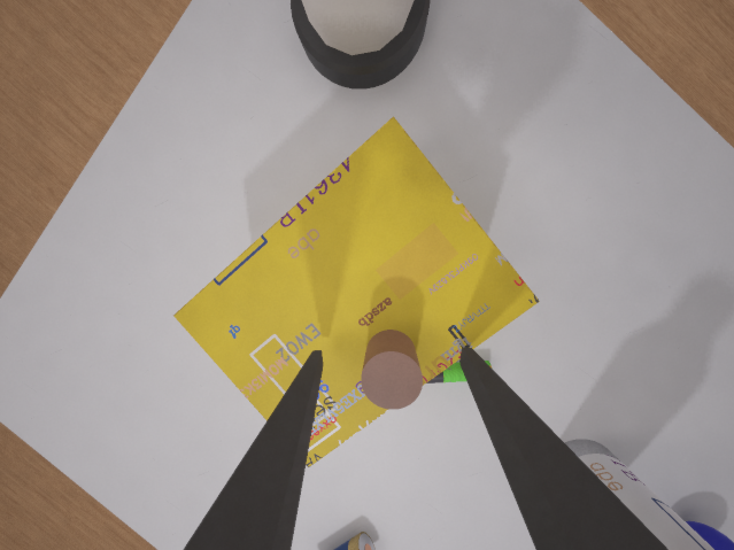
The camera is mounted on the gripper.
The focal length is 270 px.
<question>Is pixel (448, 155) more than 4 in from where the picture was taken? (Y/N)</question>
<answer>Y</answer>
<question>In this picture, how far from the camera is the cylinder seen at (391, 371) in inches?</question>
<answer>4.0</answer>
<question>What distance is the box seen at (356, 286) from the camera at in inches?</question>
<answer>4.9</answer>
